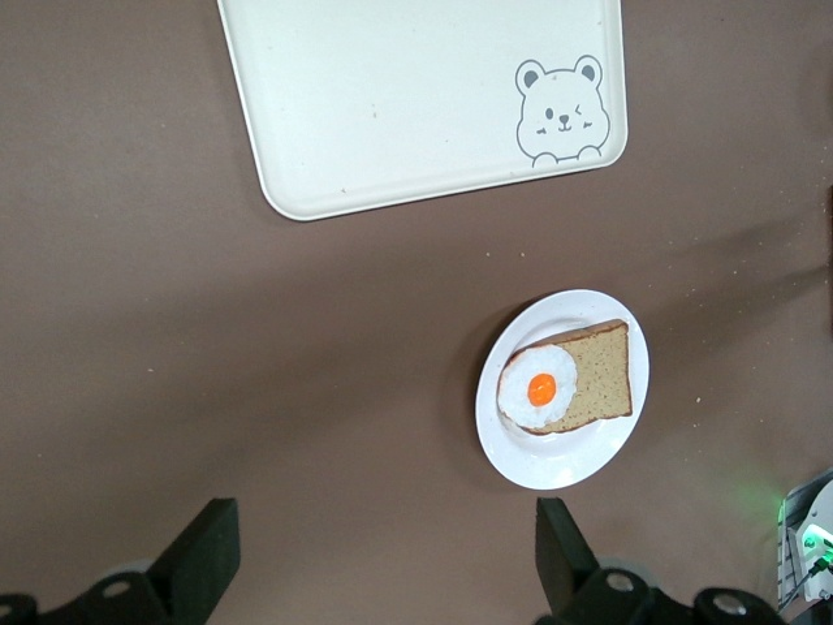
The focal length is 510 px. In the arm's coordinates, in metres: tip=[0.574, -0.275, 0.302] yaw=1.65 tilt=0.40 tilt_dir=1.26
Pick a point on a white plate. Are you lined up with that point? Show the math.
White plate: pixel (556, 461)
Where the gripper would land: (280, 315)
Gap right in the picture: about 0.283 m
Gap up in the picture: about -0.193 m
Picture right, in the arm's axes = (cos(yaw), sin(yaw)) = (cos(1.65), sin(1.65)) = (-0.079, 0.997)
Picture up, in the arm's axes = (-sin(yaw), cos(yaw)) = (-0.997, -0.079)
Move = gap right * picture right + gap up * picture up = 0.283 * (-0.079, 0.997) + (-0.193) * (-0.997, -0.079) = (0.170, 0.297) m
Goal = tip + move = (0.574, -0.275) + (0.170, 0.297) = (0.744, 0.022) m
Length of the move = sqrt(0.170^2 + 0.297^2) = 0.342 m
Lined up (within 0.02 m)? 0.342 >= 0.02, so no
